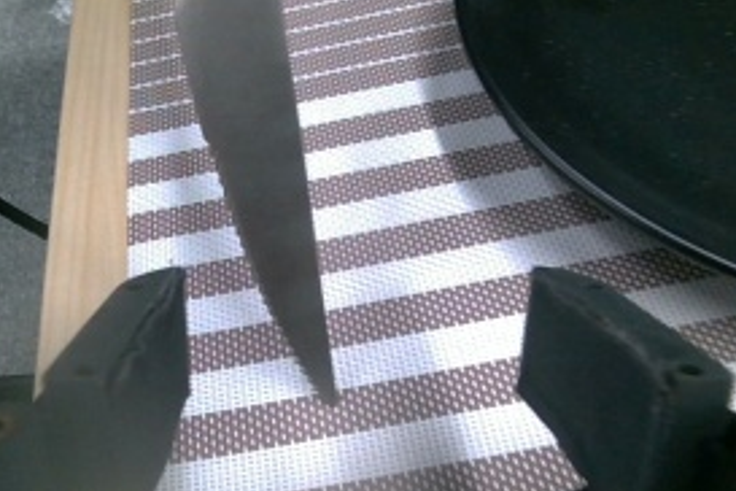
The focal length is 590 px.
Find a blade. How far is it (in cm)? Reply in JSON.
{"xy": [265, 176], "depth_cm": 11.8}
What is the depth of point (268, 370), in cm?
15.5
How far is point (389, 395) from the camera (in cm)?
14.7
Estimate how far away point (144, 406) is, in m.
0.079
